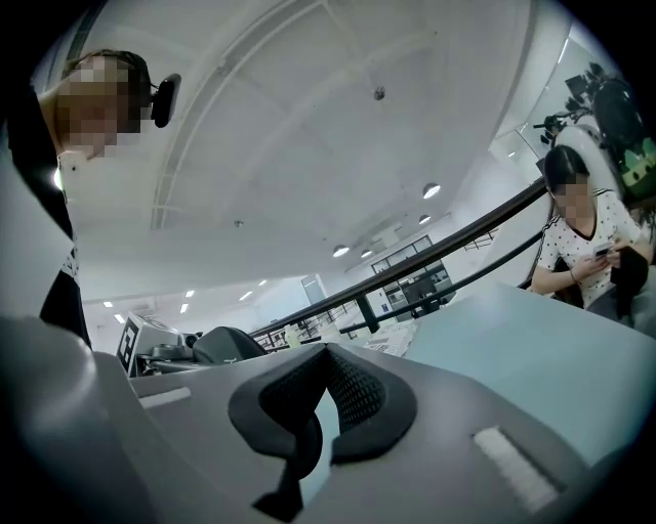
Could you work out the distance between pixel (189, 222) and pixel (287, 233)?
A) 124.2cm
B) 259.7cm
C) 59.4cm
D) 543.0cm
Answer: B
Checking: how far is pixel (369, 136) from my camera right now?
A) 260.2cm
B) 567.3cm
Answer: A
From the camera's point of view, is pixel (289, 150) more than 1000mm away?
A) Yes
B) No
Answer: A
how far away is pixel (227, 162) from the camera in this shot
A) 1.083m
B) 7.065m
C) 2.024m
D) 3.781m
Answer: C
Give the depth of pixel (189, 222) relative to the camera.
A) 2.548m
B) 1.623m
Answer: A
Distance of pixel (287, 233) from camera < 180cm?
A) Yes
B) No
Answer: B
